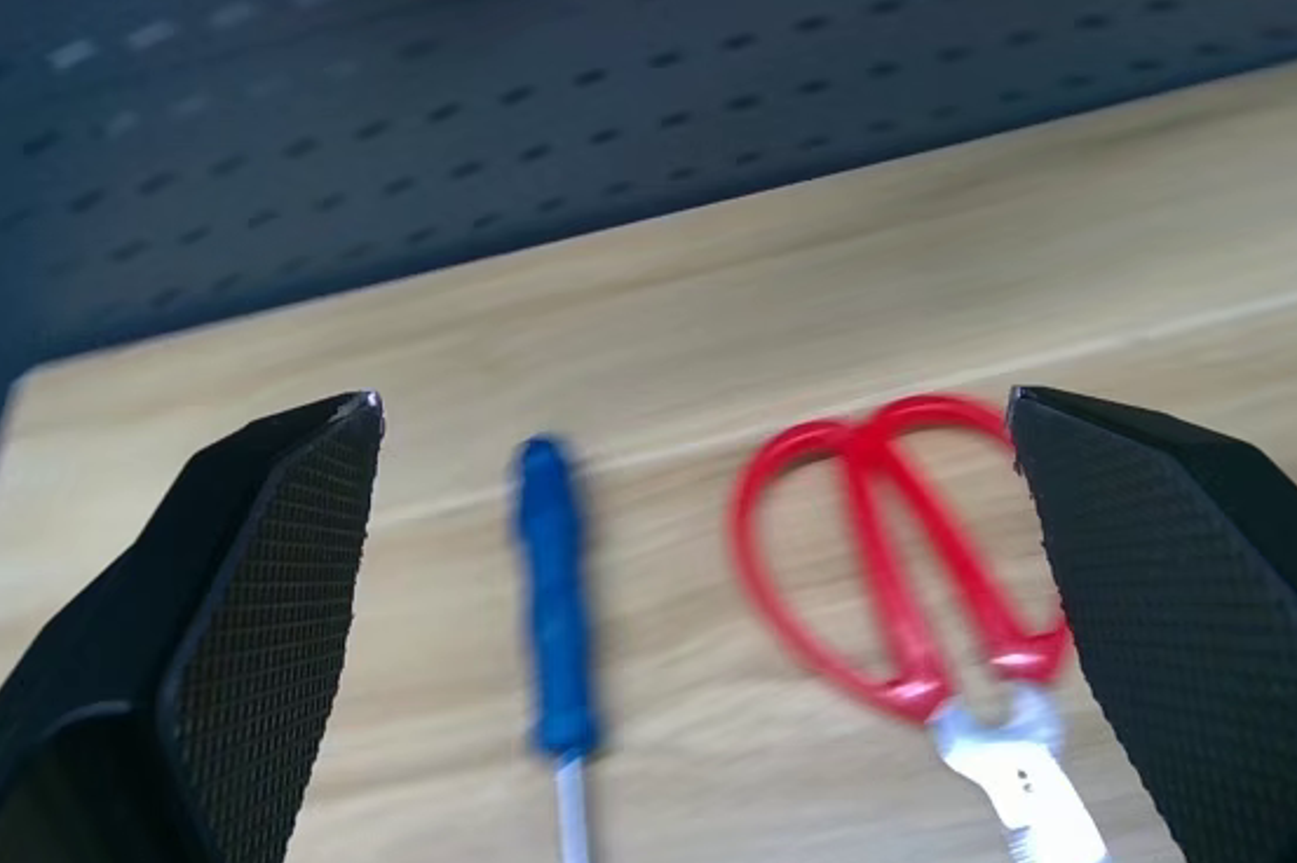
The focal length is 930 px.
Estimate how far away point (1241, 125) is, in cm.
31.2
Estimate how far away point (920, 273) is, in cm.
30.2
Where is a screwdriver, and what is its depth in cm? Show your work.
Location: (557, 601)
Endpoints: (531, 667), (592, 662)
Size in pixels = √((592 − 531)² + (667 − 662)²) = 61 px
Real size ≈ 1.6 cm
Distance = focal length × real size / size in pixels = 930 × 1.6 / 61 = 24.4 cm
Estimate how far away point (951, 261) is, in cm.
30.2
